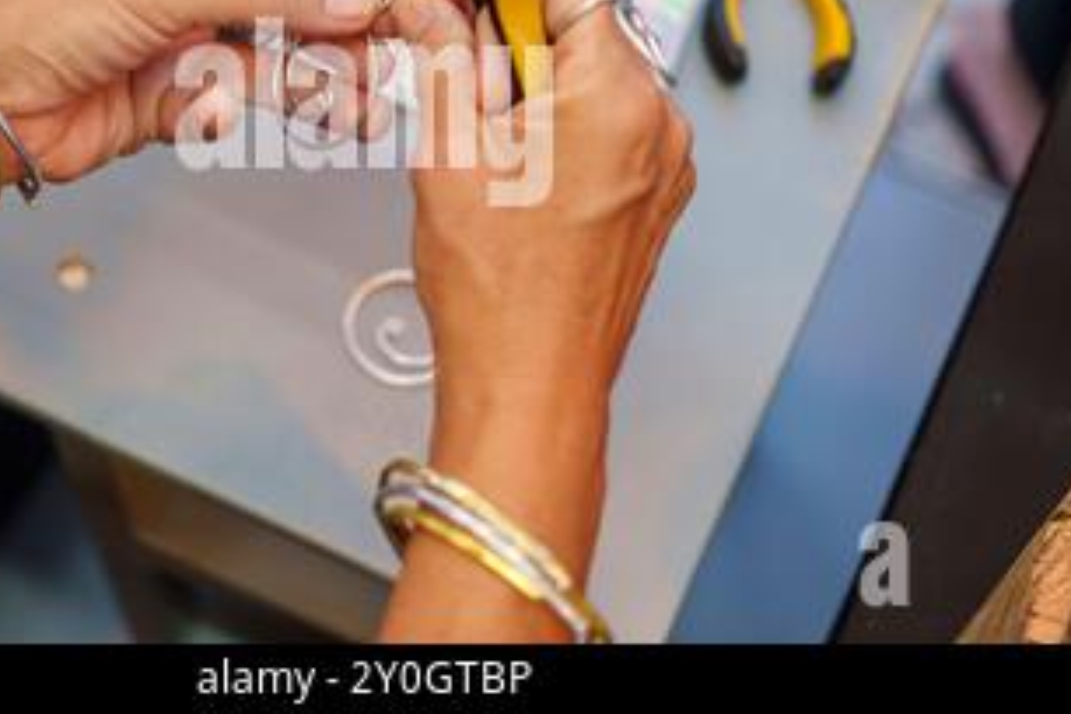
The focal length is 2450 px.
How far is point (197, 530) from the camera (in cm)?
88.5
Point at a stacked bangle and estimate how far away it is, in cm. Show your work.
Pixel: (481, 540)
Edge pixels: (383, 474), (610, 635)
Apparent size = sqrt((610 - 383)^2 + (635 - 474)^2) = 278 px
True size ≈ 6.5 cm
Distance = focal length * true size / apparent size = 2450 * 6.5 / 278 = 57.3 cm
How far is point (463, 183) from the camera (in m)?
0.627
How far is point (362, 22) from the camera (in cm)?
71.7
